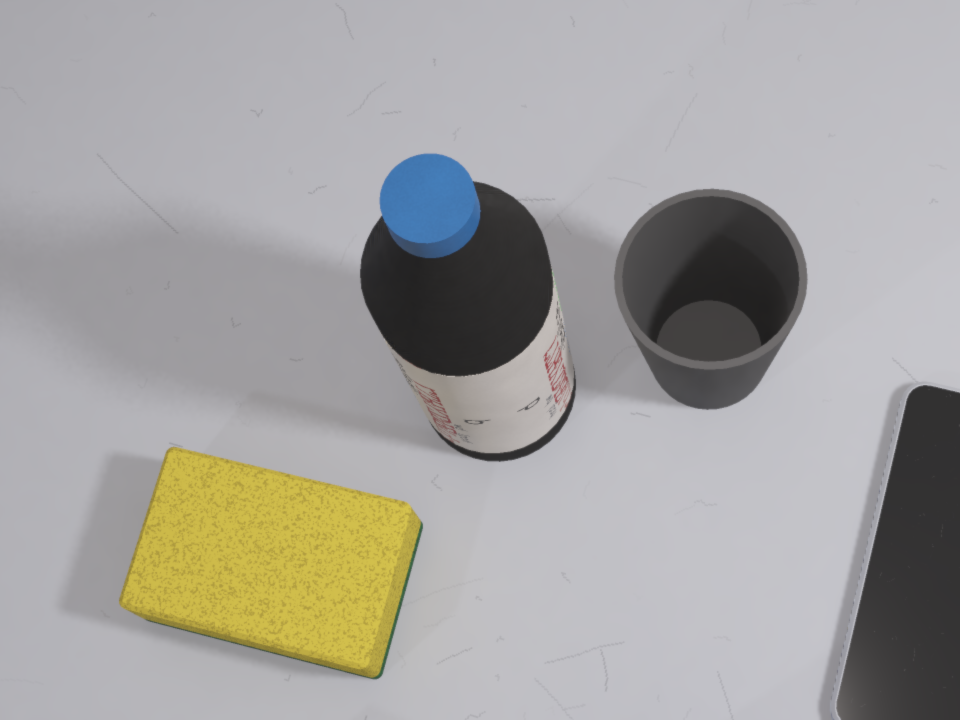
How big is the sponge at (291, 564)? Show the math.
Real span ≈ 10.8 cm
Opposite edges: (142, 526), (404, 594)
Span in pixels = √((404 - 142)² + (594 - 526)²) = 271 px
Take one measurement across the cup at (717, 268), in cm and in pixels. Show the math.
Real span ≈ 7.9 cm
Opposite edges: (654, 374), (758, 200)
Span in pixels = √((758 - 654)² + (374 - 200)²) = 203 px
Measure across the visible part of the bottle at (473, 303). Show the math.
Real span ≈ 6.3 cm
Opposite edges: (388, 346), (550, 265)
Span in pixels = √((550 - 388)² + (346 - 265)²) = 181 px
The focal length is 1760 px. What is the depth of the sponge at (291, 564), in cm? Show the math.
Distance = focal length × real span / span in pixels = 1760 × 10.8 / 271 = 70.1 cm
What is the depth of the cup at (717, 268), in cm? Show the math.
Distance = focal length × real span / span in pixels = 1760 × 7.9 / 203 = 68.5 cm
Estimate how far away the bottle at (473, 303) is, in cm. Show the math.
Distance = focal length × real span / span in pixels = 1760 × 6.3 / 181 = 61.3 cm
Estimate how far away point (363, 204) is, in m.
0.775
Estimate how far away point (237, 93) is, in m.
0.798
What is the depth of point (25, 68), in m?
0.815
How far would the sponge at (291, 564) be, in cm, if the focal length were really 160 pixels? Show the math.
Distance = focal length × real span / span in pixels = 160 × 10.8 / 271 = 6.4 cm
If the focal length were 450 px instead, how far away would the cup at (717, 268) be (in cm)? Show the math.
Distance = focal length × real span / span in pixels = 450 × 7.9 / 203 = 17.5 cm
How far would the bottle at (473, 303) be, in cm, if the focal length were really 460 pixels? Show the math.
Distance = focal length × real span / span in pixels = 460 × 6.3 / 181 = 16.0 cm
